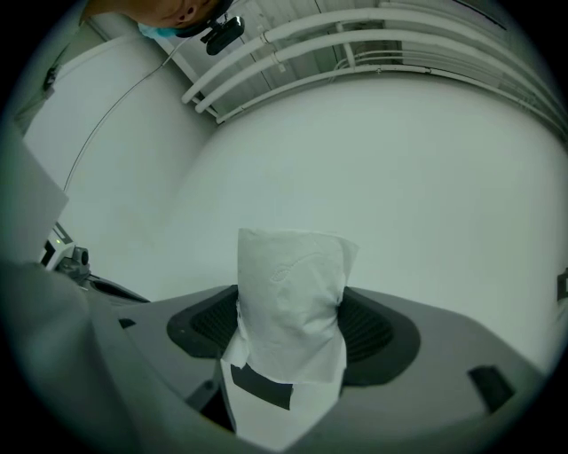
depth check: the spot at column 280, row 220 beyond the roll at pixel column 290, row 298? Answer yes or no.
yes
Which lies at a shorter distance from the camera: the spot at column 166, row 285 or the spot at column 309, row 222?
the spot at column 309, row 222
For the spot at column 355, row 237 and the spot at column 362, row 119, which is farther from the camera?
the spot at column 362, row 119
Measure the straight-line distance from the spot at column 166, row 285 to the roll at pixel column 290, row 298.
around 77.5 centimetres
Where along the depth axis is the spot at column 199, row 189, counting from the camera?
around 69.7 centimetres
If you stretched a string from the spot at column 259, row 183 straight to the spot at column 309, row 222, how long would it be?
around 25.2 centimetres
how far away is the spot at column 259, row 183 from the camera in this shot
around 47.4 centimetres
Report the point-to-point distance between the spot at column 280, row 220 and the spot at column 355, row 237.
around 19.7 centimetres
